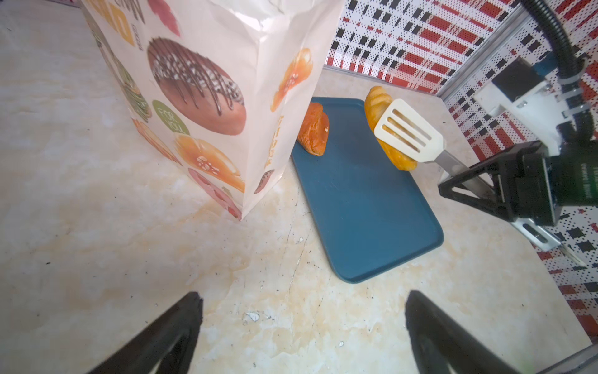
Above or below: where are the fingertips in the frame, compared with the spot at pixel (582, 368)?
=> The fingertips appear above the spot at pixel (582, 368) in the frame.
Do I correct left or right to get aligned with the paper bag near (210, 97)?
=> Easy: left.
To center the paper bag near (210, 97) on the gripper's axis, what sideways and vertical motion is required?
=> Move the gripper 6.2 cm to the left and 7.3 cm up.
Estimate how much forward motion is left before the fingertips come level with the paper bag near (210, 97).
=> 9.4 cm from the fingertips.
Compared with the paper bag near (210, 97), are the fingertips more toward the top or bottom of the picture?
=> The fingertips are nearer the bottom of the picture than the paper bag near (210, 97).
